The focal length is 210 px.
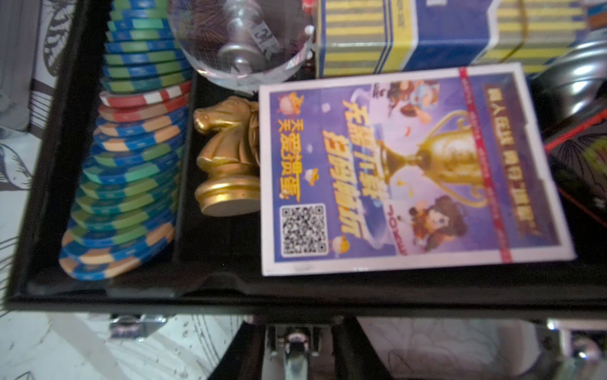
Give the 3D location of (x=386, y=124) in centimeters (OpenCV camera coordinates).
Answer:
(2.9, -1.9, 7.0)

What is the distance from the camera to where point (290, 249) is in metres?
0.06

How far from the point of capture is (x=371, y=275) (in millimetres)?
66

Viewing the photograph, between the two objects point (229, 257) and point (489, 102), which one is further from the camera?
point (229, 257)

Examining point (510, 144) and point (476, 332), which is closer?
point (510, 144)

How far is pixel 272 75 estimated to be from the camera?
0.09 metres

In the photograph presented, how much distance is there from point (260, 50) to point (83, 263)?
9.9 cm

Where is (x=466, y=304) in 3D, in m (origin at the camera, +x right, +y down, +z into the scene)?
(0.050, 0.033, 0.063)

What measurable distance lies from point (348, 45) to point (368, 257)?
6.7cm

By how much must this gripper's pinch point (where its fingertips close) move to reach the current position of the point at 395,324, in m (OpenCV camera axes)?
(0.043, 0.007, 0.001)

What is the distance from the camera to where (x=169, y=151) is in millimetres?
88

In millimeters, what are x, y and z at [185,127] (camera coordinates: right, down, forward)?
(-50, -24, 95)

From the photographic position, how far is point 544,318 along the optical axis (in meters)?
0.06

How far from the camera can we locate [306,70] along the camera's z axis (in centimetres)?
9.1

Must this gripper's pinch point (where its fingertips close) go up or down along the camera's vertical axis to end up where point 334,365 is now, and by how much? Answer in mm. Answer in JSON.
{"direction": "down", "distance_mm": 22}

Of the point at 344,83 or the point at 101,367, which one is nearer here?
the point at 344,83

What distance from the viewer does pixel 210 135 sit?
0.10 meters

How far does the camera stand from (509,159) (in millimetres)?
66

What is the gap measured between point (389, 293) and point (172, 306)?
69mm

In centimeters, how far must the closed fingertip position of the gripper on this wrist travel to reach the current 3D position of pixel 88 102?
12.8

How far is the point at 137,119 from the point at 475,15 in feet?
0.43

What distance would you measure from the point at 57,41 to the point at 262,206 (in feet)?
0.59

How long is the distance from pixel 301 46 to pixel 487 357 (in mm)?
147

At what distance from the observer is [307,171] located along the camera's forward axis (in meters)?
0.07

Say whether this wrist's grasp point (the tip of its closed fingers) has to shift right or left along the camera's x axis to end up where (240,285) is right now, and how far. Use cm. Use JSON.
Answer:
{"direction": "left", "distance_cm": 1.9}
